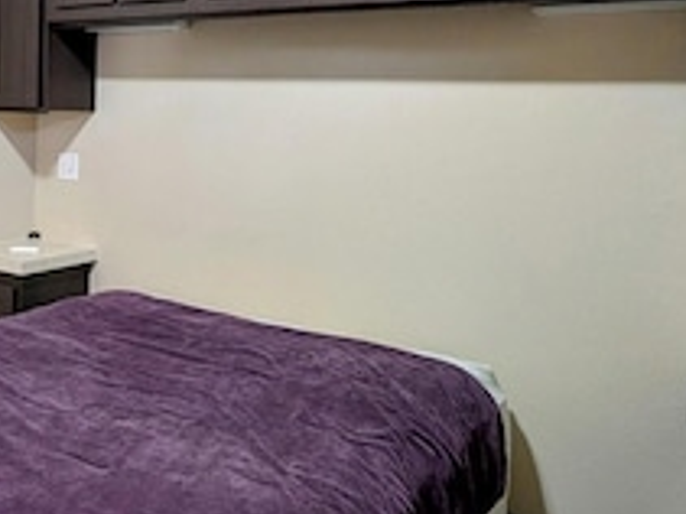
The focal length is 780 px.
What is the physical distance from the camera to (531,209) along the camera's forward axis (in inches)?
103

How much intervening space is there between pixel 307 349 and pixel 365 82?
3.11ft

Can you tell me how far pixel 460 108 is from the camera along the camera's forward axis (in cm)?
265

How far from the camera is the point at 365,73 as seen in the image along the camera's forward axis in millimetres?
2763

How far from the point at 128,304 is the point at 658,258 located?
1734 millimetres

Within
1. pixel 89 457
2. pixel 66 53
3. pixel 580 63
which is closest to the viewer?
pixel 89 457

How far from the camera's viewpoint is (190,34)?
9.99 feet

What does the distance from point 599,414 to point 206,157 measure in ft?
5.27

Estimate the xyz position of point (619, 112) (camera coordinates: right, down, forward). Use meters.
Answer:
(0.78, -0.45, 2.47)

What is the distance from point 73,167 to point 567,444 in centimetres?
223

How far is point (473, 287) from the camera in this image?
273cm

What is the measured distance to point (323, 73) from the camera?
2.83 metres

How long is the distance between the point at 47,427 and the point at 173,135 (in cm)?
162

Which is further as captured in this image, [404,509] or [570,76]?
[570,76]

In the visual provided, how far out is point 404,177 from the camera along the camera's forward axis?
2.76 meters

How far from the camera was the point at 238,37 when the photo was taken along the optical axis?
296 cm

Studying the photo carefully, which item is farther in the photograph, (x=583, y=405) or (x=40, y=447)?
(x=583, y=405)

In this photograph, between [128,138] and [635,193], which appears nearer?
[635,193]

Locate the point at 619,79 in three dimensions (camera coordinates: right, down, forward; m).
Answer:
(0.78, -0.54, 2.45)

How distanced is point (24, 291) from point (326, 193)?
132 cm

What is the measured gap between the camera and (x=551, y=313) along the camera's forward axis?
2.64m

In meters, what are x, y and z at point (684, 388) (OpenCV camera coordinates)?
(0.92, 0.34, 2.55)

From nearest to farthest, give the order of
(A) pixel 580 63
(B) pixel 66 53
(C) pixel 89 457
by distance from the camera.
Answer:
(C) pixel 89 457
(A) pixel 580 63
(B) pixel 66 53
